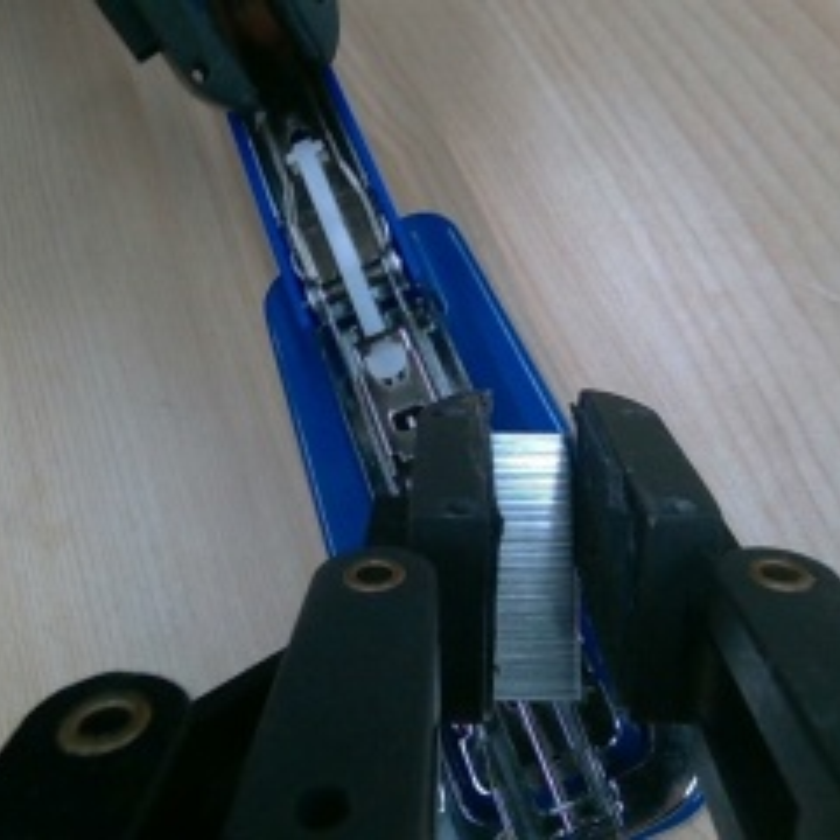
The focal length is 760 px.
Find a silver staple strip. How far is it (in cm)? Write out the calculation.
Location: (537, 642)
Opposite edges: (537, 435), (537, 698)
Size in the image = 698 - 435 = 263 px
Actual size ≈ 3.2 cm
Depth = focal length * actual size / size in the image = 760 * 3.2 / 263 = 9.2 cm
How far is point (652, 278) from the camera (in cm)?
17.1
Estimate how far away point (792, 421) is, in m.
0.155
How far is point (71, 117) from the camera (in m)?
0.217
